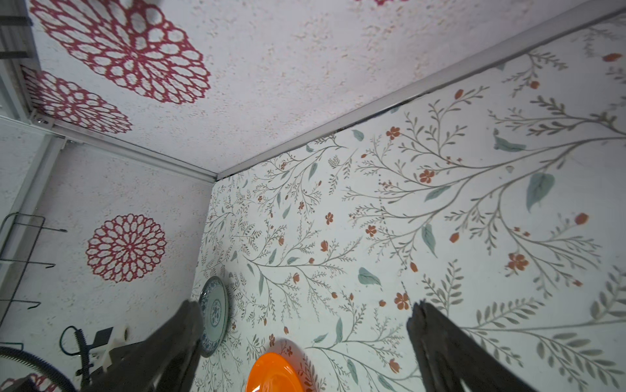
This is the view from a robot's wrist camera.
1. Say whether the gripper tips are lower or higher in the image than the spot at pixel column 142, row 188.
In the image, the gripper tips appear lower than the spot at pixel column 142, row 188.
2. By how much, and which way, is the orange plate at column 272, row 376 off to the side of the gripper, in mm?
I'd say 55 mm to the left.
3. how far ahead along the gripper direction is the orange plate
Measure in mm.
Something like 114 mm.
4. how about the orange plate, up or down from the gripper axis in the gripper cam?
Go down to aim at the orange plate.
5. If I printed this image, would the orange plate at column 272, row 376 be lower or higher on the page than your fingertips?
The orange plate at column 272, row 376 is lower in the image.
